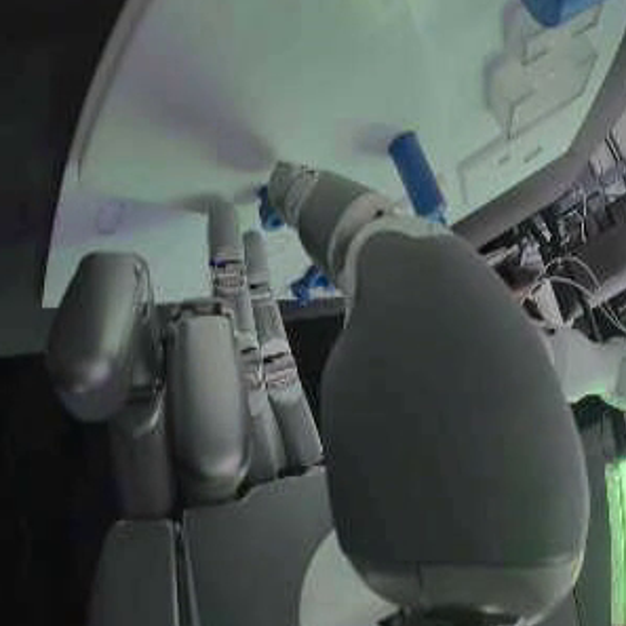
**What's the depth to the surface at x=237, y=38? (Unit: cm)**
7.3 cm.

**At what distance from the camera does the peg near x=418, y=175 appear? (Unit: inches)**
5.1 in.

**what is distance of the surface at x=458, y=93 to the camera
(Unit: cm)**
12.9 cm.

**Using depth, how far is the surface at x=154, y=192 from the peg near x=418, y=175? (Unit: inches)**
5.0 in.

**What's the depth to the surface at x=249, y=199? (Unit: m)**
0.148 m.

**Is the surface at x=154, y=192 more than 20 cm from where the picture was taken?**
No.

